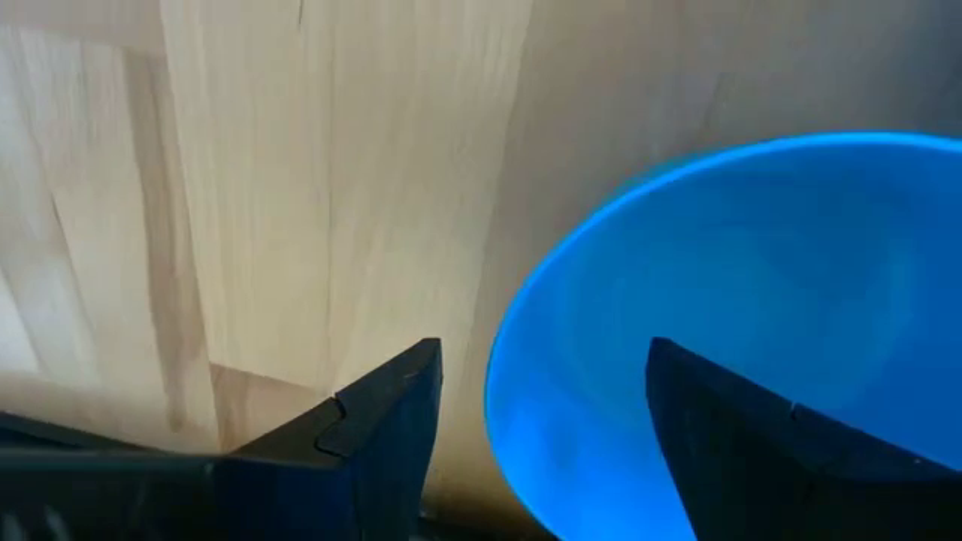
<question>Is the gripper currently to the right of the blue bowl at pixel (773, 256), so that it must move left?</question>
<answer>No</answer>
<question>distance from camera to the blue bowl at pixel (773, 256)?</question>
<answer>5.1 inches</answer>
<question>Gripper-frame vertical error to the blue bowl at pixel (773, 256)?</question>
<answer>Up by 0.6 inches</answer>
